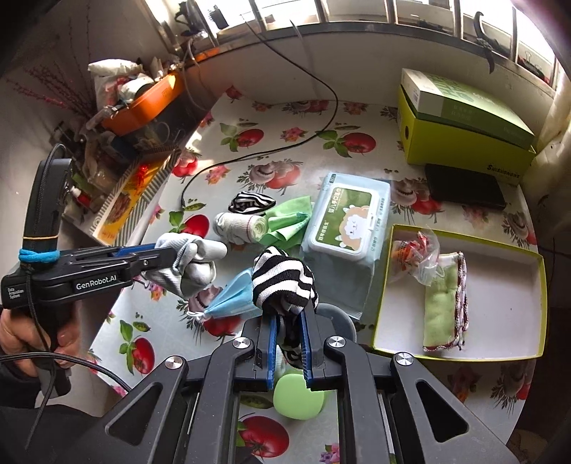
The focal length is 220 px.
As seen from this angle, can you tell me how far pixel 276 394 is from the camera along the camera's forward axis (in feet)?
0.571

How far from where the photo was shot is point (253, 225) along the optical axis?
0.292 metres

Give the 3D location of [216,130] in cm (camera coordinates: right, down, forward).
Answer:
(-17.0, -27.7, 47.3)

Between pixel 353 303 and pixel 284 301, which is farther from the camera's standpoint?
pixel 353 303

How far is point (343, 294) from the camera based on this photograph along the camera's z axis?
0.751 ft

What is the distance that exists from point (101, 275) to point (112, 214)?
583mm

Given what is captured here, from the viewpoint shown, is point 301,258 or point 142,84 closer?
point 301,258

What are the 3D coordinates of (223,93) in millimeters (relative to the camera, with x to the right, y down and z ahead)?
(-159, -386, 456)

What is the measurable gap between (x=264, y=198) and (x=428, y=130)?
286 mm

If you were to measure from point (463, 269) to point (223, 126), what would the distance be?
1.846 ft

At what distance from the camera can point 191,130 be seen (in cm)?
59.8

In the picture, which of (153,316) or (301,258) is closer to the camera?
(301,258)

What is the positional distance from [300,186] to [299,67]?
311 mm

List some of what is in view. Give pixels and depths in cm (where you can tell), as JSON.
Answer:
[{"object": "black-and-white striped sock", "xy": [284, 280], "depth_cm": 11.1}, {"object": "yellow-green shoebox", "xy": [460, 139], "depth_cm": 23.6}, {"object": "open yellow-green box lid", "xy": [500, 357]}, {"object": "blue face mask", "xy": [234, 298], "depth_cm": 26.9}, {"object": "lifted gloves", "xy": [189, 262], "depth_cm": 20.2}, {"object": "crinkled plastic bag", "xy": [418, 257], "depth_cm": 22.4}]

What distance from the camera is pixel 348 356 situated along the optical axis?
0.069 meters

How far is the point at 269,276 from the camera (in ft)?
0.386

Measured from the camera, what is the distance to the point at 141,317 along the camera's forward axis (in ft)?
1.066

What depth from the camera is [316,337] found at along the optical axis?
0.263 ft
